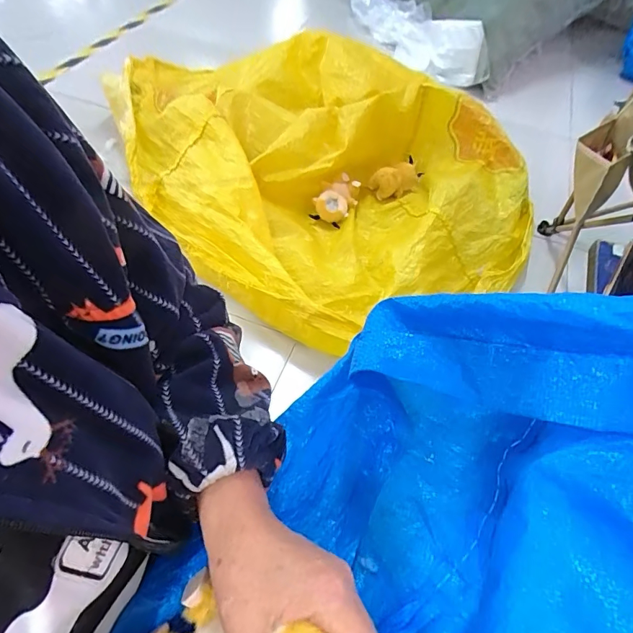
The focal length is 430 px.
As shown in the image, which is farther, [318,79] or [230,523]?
[318,79]

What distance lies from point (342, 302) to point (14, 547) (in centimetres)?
83.2

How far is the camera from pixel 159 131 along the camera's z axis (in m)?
1.173

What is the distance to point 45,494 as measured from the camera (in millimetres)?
185

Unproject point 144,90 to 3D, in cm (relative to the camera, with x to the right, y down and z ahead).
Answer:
(-51.0, -67.1, 127.3)

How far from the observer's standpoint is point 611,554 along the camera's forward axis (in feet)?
0.867

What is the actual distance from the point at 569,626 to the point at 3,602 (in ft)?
0.959

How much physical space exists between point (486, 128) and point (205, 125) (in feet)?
2.455

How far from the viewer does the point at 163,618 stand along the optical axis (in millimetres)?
289

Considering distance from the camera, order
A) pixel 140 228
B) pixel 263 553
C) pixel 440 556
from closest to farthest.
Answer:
pixel 263 553, pixel 140 228, pixel 440 556

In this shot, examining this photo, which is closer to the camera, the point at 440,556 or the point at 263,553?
the point at 263,553

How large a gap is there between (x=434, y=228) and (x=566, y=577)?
0.903 meters

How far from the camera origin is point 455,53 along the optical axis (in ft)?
5.239

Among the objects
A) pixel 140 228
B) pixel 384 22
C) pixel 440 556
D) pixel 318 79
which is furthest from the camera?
pixel 384 22

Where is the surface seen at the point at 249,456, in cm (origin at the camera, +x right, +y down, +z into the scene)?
(-4.3, 9.0, 27.7)

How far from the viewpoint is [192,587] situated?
28.8 centimetres

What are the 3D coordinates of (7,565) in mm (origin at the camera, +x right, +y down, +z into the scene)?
(-132, 106, 183)

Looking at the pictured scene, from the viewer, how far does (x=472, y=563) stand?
35.6 cm

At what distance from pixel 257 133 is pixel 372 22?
2.829 feet

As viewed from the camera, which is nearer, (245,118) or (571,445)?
(571,445)

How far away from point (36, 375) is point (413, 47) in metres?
1.910

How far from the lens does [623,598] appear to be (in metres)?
0.253

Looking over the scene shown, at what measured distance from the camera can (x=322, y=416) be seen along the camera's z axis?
0.398m
